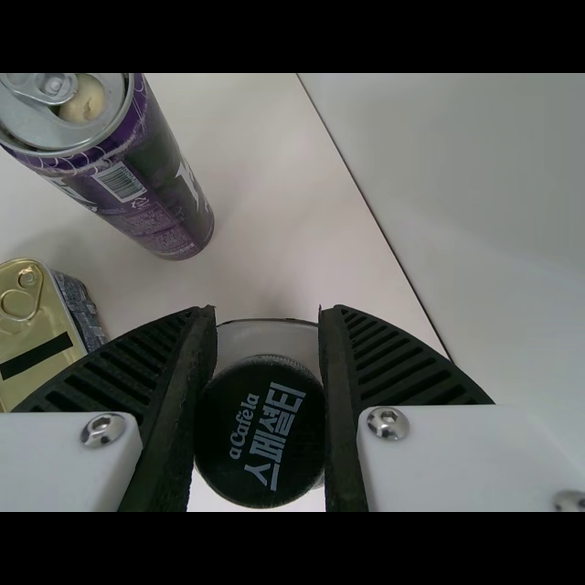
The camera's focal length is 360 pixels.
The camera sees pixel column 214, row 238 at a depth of 27.6 centimetres.
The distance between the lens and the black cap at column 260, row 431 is 9.1 centimetres.
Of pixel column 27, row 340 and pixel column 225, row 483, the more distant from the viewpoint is pixel column 27, row 340.
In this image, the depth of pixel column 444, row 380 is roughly 8.0 centimetres.
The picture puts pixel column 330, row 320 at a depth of 10.9 centimetres.
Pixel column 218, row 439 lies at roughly 9.2 centimetres from the camera.
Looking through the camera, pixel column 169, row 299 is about 26.8 centimetres away.
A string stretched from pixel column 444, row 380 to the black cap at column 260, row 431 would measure 4.6 centimetres.
